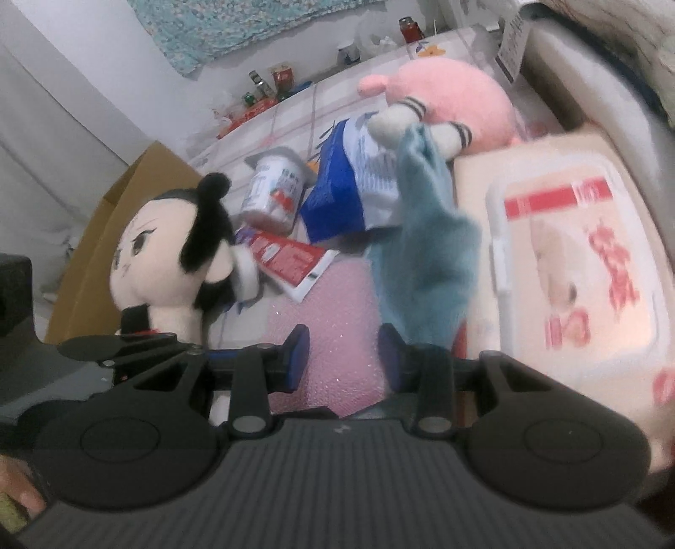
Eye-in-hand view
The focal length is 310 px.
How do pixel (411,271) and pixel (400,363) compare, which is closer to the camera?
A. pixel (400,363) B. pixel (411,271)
A.
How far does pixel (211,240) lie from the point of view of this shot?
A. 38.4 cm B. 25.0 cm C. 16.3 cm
B.
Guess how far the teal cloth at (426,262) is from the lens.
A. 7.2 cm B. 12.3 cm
B.
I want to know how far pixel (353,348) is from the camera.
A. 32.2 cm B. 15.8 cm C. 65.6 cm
B.
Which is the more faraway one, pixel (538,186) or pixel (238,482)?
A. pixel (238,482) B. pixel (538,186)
B.
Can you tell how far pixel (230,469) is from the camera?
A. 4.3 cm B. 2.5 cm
A.
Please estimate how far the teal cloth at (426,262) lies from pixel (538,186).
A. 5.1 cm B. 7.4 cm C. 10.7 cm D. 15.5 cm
B.
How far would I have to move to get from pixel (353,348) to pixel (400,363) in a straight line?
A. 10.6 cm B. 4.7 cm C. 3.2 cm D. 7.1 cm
D.
